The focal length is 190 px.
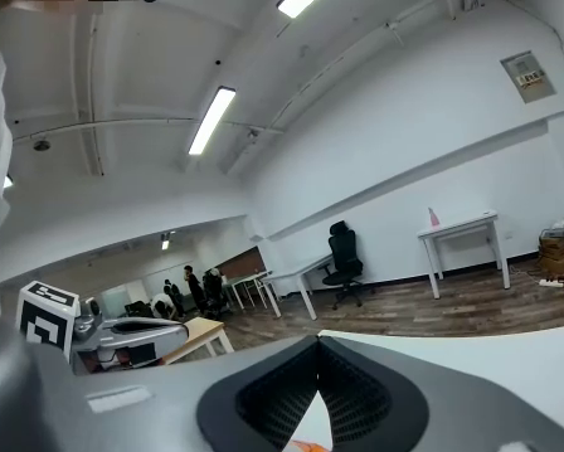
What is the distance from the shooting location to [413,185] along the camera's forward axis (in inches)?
70.47

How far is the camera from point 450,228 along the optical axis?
1.220 meters

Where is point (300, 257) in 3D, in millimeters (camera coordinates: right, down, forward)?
(322, 570, 3417)

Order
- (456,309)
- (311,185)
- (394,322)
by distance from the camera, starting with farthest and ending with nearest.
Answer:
(311,185) → (394,322) → (456,309)

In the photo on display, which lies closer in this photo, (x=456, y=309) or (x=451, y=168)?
(x=456, y=309)

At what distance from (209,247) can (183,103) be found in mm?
4376

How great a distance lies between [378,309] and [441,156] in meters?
1.787

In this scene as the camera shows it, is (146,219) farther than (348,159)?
Yes

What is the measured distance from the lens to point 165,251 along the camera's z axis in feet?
18.160

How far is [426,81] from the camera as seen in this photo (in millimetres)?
1383

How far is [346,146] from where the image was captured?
2.259 meters

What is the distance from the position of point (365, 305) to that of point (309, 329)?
0.759 m

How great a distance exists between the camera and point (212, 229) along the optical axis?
5743mm

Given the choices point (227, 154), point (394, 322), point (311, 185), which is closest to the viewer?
point (394, 322)

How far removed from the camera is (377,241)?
2.259 meters

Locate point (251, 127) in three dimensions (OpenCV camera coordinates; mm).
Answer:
(-466, -1381, 2617)

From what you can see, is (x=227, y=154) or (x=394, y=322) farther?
(x=227, y=154)

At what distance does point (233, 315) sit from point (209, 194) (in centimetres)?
264.0

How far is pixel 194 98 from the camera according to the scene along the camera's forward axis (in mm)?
2178

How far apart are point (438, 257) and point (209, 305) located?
174.01 inches

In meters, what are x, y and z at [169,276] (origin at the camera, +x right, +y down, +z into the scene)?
(-3.458, 1.432, 5.441)

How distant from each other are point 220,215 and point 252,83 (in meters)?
2.238

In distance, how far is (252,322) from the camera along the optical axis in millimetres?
3131
